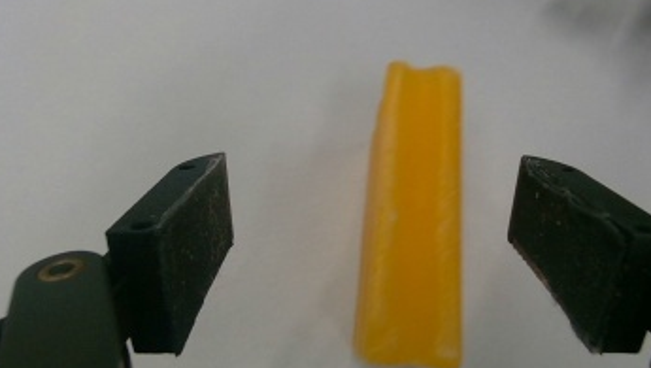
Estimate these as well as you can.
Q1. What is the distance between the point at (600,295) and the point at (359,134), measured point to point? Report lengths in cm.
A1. 15.8 centimeters

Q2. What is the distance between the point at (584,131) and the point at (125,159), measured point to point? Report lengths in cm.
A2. 24.7 centimeters

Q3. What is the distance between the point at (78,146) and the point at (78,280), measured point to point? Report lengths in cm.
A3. 17.9 centimeters

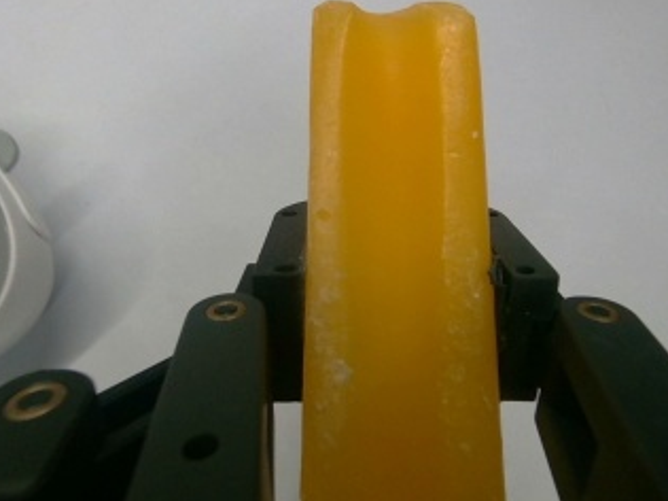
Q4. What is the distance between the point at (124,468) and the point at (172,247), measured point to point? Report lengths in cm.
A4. 16.6 centimeters

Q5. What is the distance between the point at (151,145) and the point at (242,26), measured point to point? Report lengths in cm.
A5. 8.6 centimeters

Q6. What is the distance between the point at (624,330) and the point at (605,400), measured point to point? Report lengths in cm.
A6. 1.8 centimeters

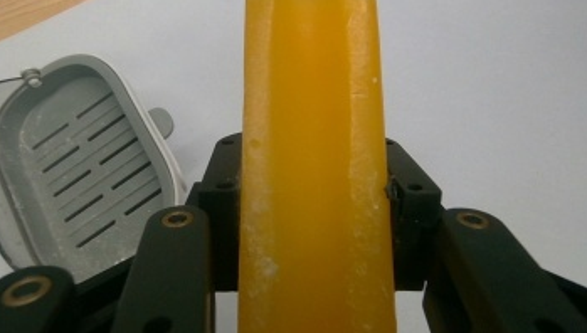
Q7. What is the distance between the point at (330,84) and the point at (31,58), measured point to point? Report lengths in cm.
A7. 26.0 centimeters

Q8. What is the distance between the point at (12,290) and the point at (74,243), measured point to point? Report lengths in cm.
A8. 15.1 centimeters

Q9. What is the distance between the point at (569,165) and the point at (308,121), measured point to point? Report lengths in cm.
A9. 25.5 centimeters

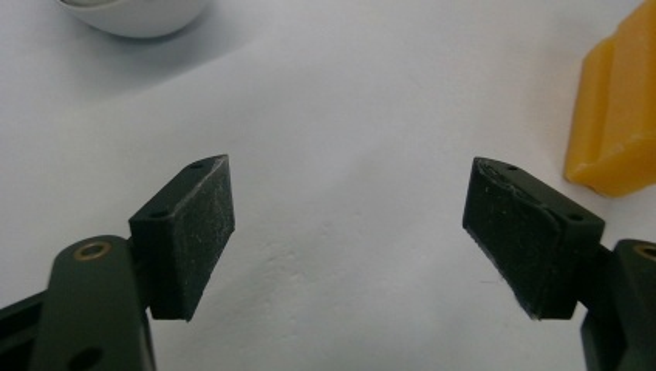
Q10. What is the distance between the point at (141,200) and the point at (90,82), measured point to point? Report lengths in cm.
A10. 8.0 centimeters

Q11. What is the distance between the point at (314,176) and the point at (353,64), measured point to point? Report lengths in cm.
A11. 8.1 centimeters

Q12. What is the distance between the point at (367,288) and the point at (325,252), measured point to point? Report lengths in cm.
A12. 2.4 centimeters

